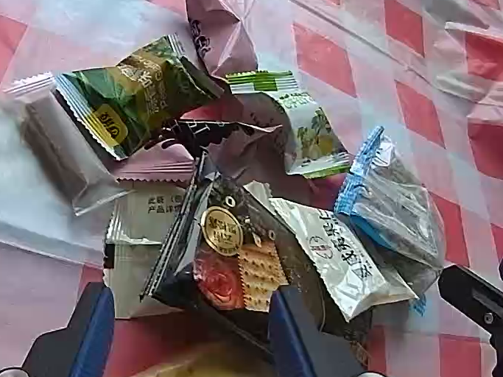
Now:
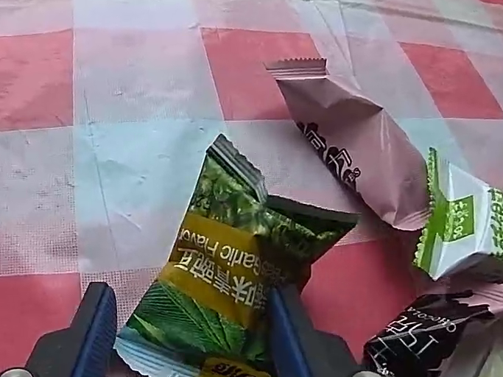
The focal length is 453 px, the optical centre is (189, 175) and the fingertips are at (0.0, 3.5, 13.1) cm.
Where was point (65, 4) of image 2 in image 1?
out of view
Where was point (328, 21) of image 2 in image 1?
out of view
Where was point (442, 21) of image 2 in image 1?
[343, 30]
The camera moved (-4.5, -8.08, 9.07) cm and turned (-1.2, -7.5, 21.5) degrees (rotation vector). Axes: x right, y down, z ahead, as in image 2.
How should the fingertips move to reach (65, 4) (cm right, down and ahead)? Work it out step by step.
Same point in image 1: out of view, so can't triangulate
Estimated depth ~ 19.9 cm
Right of the camera ~ -5.9 cm
Down from the camera ~ -8.1 cm
From the fingertips = (right, down, depth) - fingertips = (-5.9, -8.1, 19.9) - (0.0, 3.5, 13.1) = (-5.9, -11.6, 6.8) cm
Between the fingers? no
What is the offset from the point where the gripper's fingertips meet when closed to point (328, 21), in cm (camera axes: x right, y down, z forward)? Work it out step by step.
Same point in image 1: out of view, so can't triangulate
Estimated depth ~ 22.4 cm
Right of the camera ~ 7.5 cm
Down from the camera ~ -8.2 cm
From the fingertips = (right, down, depth) - fingertips = (7.5, -8.2, 22.4) - (0.0, 3.5, 13.1) = (7.5, -11.7, 9.3) cm
Between the fingers? no
